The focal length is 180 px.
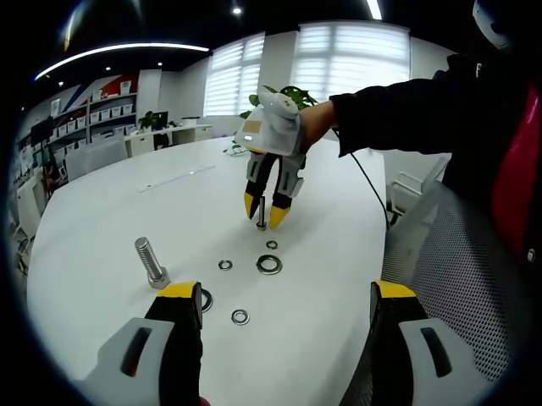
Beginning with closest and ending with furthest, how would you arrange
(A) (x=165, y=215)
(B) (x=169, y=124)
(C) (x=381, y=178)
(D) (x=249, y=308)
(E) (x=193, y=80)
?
(D) (x=249, y=308), (A) (x=165, y=215), (C) (x=381, y=178), (B) (x=169, y=124), (E) (x=193, y=80)

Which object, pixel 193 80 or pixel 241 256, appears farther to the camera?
pixel 193 80

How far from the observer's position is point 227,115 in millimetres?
3224

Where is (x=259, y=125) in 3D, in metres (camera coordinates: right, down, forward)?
(-0.024, -0.092, 0.187)

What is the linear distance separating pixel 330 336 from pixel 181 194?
1.388 feet

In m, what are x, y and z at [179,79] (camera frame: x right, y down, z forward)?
(-3.056, -3.861, 3.769)

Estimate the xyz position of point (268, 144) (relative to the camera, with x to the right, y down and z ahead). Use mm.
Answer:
(-13, -70, 190)

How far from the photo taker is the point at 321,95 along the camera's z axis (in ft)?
6.961

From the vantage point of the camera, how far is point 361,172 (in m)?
0.761

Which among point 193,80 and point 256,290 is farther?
point 193,80

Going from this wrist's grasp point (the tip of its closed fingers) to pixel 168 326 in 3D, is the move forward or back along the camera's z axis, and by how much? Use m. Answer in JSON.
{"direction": "back", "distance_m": 0.061}

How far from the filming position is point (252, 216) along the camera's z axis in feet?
1.035

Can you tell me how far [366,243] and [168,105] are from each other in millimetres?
5974

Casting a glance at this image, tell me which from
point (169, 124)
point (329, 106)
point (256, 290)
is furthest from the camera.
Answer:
point (169, 124)

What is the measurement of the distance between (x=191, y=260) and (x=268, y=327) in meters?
0.144

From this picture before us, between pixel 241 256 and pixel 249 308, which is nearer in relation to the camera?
pixel 249 308

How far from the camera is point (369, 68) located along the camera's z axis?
159.8 centimetres

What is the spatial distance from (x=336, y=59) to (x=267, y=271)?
108.47 inches

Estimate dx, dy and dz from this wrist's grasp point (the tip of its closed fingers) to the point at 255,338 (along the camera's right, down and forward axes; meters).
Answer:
(-0.029, 0.075, 0.029)

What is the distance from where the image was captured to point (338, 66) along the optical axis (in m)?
1.810

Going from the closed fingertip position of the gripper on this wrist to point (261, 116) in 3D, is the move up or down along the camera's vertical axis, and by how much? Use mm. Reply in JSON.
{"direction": "up", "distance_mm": 162}

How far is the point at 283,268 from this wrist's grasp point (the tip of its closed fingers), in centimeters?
12.5

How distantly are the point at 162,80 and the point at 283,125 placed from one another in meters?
5.984

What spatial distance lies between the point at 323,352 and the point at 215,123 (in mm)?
4133

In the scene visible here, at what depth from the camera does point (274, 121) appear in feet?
0.575

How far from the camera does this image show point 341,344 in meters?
0.140

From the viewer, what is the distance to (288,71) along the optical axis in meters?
2.215
